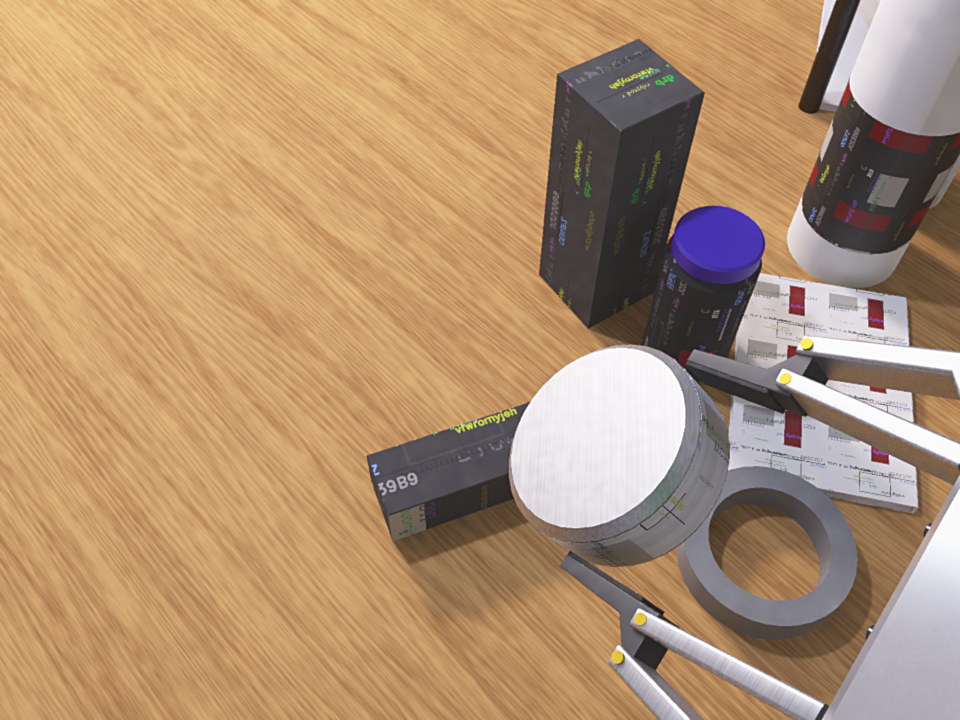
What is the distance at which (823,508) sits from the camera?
59.8 cm

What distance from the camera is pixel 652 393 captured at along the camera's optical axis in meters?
0.356

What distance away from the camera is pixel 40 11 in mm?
934

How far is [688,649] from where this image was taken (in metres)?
0.303

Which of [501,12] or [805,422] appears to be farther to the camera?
[501,12]

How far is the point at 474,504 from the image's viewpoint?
0.610 meters

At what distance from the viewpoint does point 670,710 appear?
29.7 cm

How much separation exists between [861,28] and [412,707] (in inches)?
30.08

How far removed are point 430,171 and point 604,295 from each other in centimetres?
21.4

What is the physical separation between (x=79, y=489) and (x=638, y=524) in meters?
0.439

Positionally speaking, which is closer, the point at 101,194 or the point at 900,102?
the point at 900,102

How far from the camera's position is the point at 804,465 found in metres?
0.633

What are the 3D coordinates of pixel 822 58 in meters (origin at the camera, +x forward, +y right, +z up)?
(0.808, 0.296, 0.260)

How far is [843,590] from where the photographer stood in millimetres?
567

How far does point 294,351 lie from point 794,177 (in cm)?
45.0

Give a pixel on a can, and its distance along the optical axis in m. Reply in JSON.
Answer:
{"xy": [619, 456], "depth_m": 0.350}

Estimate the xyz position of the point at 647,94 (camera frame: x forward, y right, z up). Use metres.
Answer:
(0.570, 0.102, 0.162)
